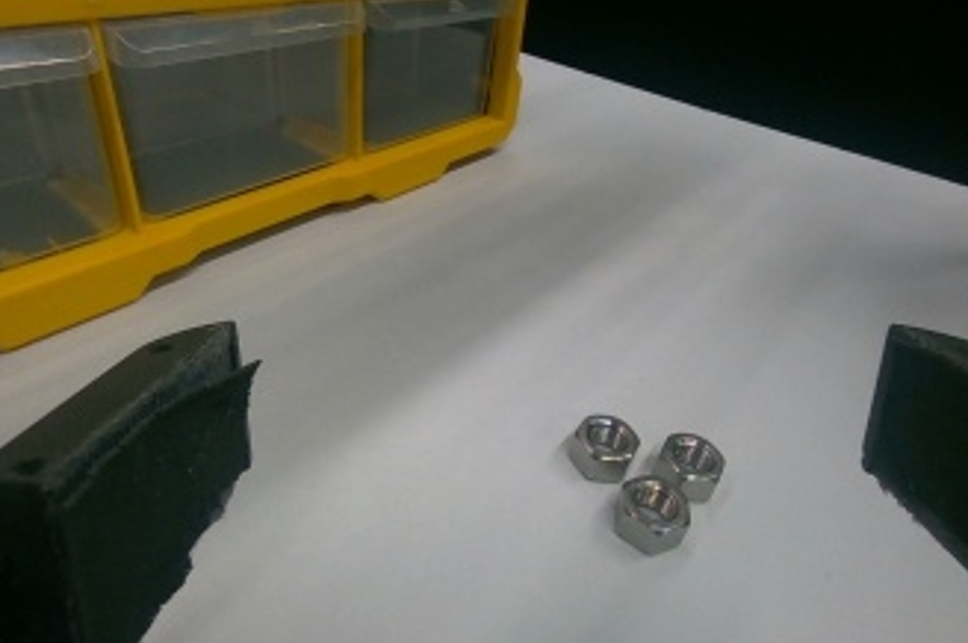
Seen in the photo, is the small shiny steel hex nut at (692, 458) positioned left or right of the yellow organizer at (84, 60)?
right
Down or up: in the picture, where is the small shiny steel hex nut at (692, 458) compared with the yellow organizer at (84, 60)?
down
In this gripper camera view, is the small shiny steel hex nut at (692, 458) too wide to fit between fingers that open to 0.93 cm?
Yes
